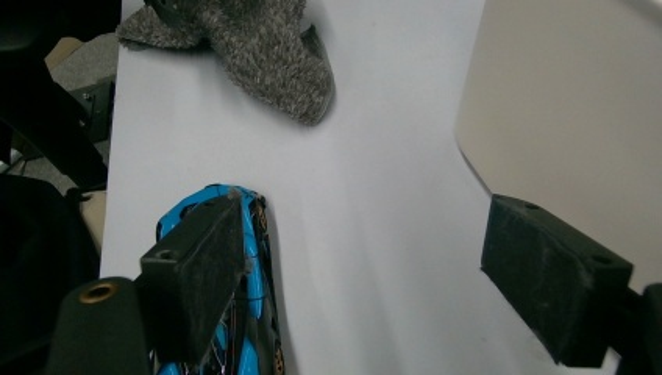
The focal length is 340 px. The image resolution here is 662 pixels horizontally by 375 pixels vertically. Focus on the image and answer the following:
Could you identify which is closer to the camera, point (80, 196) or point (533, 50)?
point (533, 50)

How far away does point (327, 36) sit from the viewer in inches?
12.77

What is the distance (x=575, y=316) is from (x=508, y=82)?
0.134 metres

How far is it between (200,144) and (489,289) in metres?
0.234

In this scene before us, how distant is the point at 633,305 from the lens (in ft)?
0.208

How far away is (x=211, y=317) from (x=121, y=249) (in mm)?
204

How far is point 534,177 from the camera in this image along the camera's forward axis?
0.577 ft

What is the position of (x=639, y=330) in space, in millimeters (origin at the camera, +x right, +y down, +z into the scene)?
(54, 25, 60)

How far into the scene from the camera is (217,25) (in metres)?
0.277

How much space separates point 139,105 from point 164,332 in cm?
29.8

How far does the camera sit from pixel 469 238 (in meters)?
0.214

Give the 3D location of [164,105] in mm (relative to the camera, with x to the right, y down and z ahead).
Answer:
(-149, -74, 304)

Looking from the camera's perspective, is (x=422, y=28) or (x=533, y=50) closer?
(x=533, y=50)

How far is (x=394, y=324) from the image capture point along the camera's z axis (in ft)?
0.640

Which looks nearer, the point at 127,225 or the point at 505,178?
the point at 505,178

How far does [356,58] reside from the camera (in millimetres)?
305

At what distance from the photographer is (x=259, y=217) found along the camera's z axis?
0.722 feet

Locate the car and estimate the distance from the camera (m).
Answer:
(249, 355), 0.170 m
